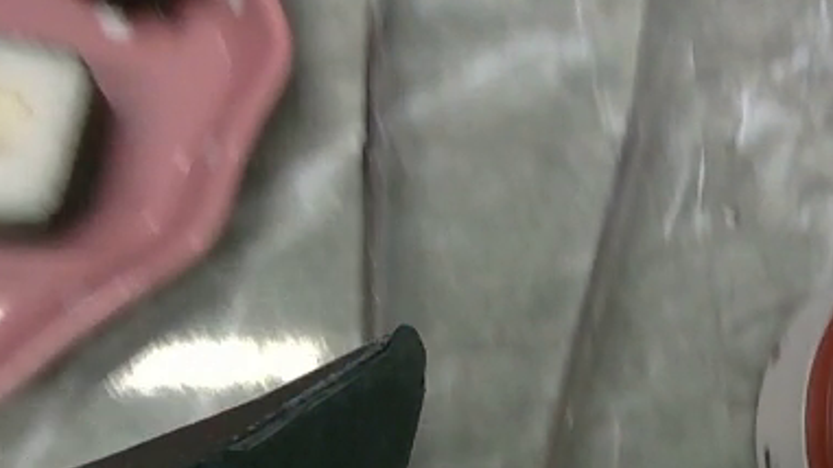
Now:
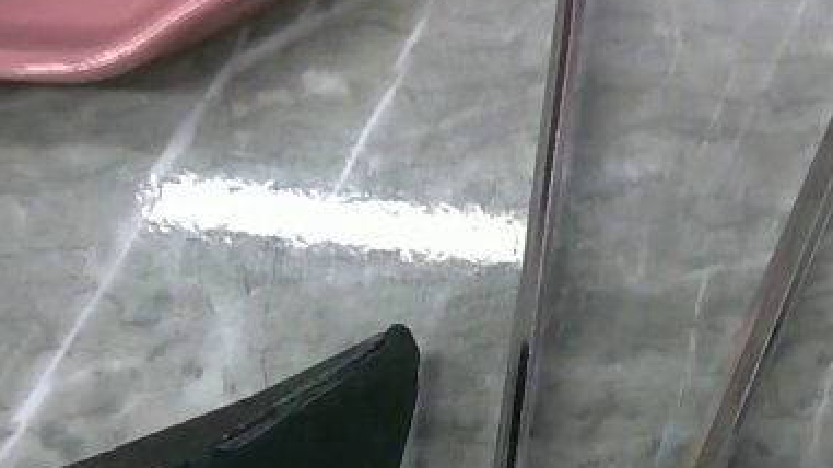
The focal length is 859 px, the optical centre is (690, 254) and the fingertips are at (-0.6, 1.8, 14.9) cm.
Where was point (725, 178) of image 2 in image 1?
[501, 381]
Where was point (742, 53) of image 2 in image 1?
[501, 281]
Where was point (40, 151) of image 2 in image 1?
out of view
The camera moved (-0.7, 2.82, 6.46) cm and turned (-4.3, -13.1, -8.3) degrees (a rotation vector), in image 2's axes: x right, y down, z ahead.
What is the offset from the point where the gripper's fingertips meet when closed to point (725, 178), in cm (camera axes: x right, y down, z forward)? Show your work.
In image 1: (501, 381)
Lens distortion: small
Corrected for the turn = (501, 381) rotated by (4.3, 13.1, 8.3) degrees = (689, 300)
Parallax in y = 300 − 178 = 122 px
Pixels from centre = 300 − 254 = 46 px
Depth = (focal length × move down − pixels from centre × move ahead) ÷ parallax = (859 × 2.82 − 46 × 6.46) ÷ 122 = (2422.38 − 297.16) ÷ 122 = 2125.22 ÷ 122 = 17.4 cm
Right of the camera = (x − centre x) × depth ÷ focal length = (725 − 690) × 17.4 ÷ 859 = 0.7 cm
Down from the camera = (y − centre y) × depth ÷ focal length = (178 − 254) × 17.4 ÷ 859 = -1.5 cm
Offset = (right, down, depth) − fingertips = (0.7, -1.5, 17.4) − (-0.6, 1.8, 14.9) = (1.3, -3.3, 2.5) cm
Would closing now pinch that exact spot? no
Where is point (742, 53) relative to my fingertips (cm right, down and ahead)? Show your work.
In image 1: (501, 281)
Lens distortion: small
Corrected for the turn = (501, 281) rotated by (4.3, 13.1, 8.3) degrees = (702, 204)
Parallax in y = 204 − 53 = 151 px
Pixels from centre = 204 − 254 = -50 px
Depth = (focal length × move down − pixels from centre × move ahead) ÷ parallax = (859 × 2.82 − (-50) × 6.46) ÷ 151 = (2422.38 − (-323)) ÷ 151 = 2745.38 ÷ 151 = 18.2 cm
Right of the camera = (x − centre x) × depth ÷ focal length = (742 − 690) × 18.2 ÷ 859 = 1.1 cm
Down from the camera = (y − centre y) × depth ÷ focal length = (53 − 254) × 18.2 ÷ 859 = -4.3 cm
Offset = (right, down, depth) − fingertips = (1.1, -4.3, 18.2) − (-0.6, 1.8, 14.9) = (1.7, -6.1, 3.3) cm
Would closing now pinch that exact spot? no
